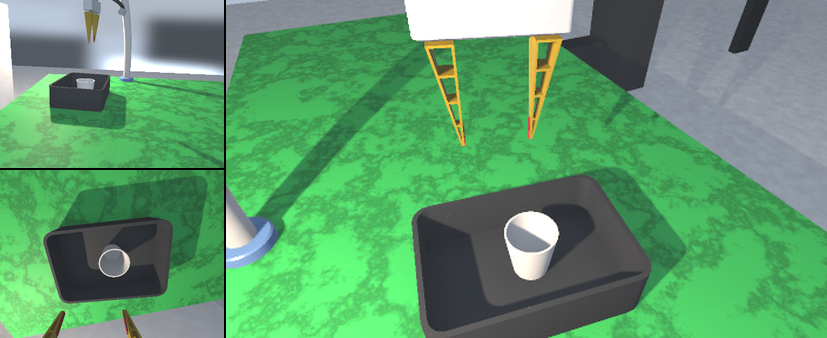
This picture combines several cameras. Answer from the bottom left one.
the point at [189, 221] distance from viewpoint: 14.0 inches
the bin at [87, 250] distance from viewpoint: 14.1 inches
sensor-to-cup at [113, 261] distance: 14.4 inches
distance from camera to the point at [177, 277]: 16.6 inches
